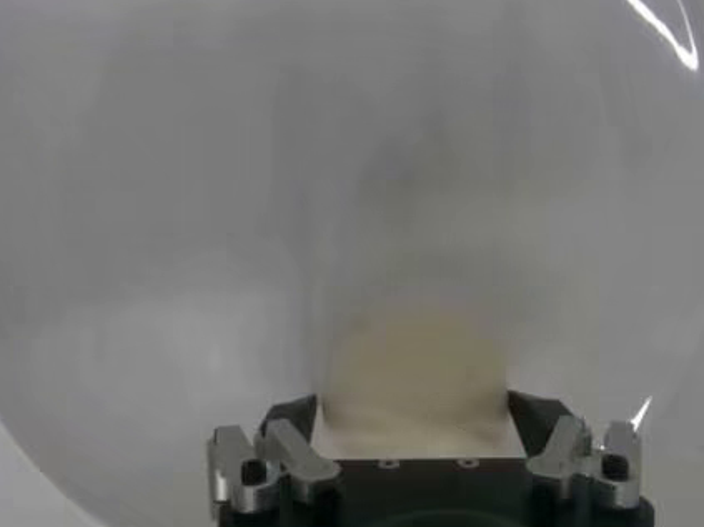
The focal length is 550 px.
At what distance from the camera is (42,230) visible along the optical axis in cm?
20.4

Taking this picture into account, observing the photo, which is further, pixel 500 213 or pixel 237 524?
pixel 500 213

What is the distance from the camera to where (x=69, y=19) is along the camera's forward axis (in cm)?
19.7

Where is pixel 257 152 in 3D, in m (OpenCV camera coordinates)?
(-0.036, -0.043, 0.217)

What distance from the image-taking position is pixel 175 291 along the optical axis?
0.710ft

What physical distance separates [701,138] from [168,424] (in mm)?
272

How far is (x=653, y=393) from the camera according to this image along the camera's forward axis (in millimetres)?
262

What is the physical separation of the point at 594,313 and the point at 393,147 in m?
0.123

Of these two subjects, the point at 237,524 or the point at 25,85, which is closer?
the point at 237,524

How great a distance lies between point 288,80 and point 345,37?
0.028m

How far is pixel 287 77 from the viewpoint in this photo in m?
0.217

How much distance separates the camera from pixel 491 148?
0.769 feet

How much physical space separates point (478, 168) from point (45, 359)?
18.7 centimetres

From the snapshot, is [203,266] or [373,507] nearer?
[373,507]

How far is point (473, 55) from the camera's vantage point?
22.9cm

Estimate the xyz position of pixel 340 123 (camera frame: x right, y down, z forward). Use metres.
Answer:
(-0.004, -0.056, 0.222)

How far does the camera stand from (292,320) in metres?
0.226

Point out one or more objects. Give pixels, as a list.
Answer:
- bun (411, 366)
